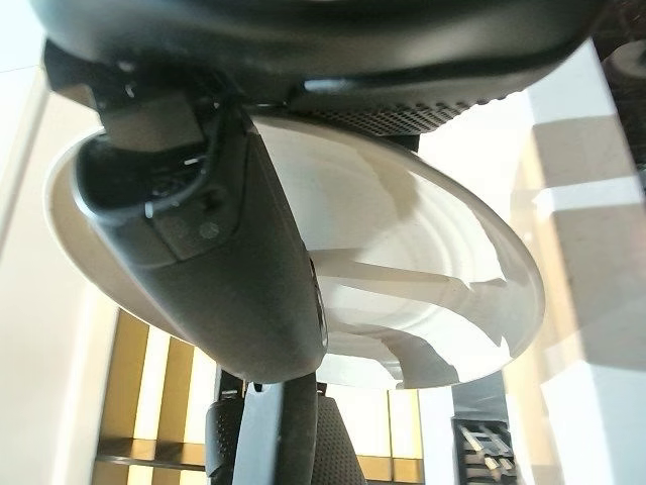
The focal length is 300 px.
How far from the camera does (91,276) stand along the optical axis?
0.171 m

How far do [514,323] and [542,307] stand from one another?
1.7cm

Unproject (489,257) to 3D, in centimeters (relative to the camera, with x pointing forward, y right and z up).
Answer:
(10.7, 5.8, -0.1)

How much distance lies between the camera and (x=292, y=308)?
3.22 inches

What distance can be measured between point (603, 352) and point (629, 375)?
0.48 inches

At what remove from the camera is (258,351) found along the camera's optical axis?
8.4cm

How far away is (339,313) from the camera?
184 millimetres

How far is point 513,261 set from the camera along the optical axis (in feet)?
0.328

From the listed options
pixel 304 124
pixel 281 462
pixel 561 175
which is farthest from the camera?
pixel 561 175

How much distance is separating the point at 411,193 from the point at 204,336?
0.245 ft

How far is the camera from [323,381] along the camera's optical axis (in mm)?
217

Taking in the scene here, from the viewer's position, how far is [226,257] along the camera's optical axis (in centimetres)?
6.1

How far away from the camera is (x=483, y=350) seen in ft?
0.485

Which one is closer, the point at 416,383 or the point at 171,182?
the point at 171,182

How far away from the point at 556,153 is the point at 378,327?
13.7cm

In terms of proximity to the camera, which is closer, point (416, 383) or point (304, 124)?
point (304, 124)

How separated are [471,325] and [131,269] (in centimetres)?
14.1

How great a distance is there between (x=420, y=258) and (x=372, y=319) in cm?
6.7

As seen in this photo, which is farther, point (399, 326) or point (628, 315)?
point (399, 326)

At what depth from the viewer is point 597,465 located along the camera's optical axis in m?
0.130

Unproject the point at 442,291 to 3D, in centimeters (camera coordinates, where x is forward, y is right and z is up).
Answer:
(14.3, 5.6, -1.8)

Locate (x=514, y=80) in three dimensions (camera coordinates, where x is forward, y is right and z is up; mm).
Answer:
(51, 32, 29)

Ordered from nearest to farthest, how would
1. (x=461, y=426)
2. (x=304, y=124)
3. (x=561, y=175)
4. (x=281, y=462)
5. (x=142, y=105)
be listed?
1. (x=142, y=105)
2. (x=304, y=124)
3. (x=281, y=462)
4. (x=561, y=175)
5. (x=461, y=426)
